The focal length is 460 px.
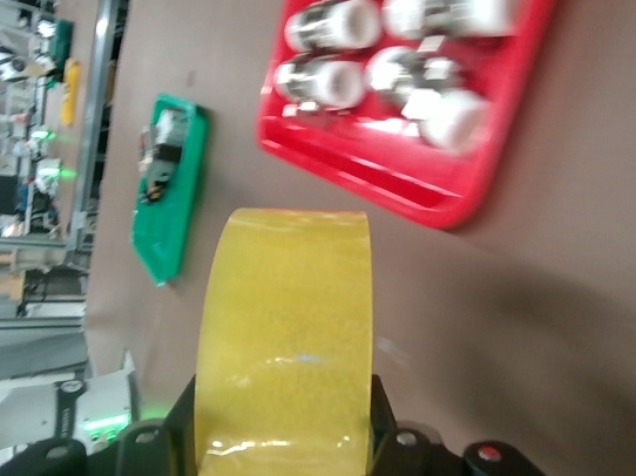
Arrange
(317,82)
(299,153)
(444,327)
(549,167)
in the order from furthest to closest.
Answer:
(299,153), (317,82), (444,327), (549,167)

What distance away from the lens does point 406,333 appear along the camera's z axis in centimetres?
36.8

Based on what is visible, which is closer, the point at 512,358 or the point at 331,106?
the point at 512,358

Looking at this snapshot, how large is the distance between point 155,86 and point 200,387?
104.3cm

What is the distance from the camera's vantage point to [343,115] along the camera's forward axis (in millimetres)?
451

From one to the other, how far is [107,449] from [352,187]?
0.309 m

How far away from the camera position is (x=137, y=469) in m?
0.103

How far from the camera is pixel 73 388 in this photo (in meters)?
0.954

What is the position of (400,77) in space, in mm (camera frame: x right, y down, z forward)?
(60, -116, 328)

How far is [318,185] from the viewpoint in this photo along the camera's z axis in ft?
1.588

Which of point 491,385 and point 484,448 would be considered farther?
point 491,385

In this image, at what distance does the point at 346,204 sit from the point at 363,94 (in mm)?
105

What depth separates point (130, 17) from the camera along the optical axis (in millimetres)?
1316

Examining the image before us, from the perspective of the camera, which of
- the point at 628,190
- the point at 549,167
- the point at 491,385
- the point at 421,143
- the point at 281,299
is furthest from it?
the point at 421,143

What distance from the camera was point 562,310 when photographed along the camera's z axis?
26.9 cm

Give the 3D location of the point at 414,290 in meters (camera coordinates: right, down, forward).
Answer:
(0.078, 0.042, 0.365)

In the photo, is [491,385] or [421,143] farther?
[421,143]

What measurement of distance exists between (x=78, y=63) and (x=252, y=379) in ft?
8.464

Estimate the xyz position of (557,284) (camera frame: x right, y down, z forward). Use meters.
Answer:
(0.145, 0.028, 0.272)

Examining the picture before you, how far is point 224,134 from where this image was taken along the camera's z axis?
695mm

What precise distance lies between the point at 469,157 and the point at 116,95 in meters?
1.351

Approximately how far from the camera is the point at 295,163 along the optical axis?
0.478 metres

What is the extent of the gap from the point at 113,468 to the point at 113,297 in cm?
124.3
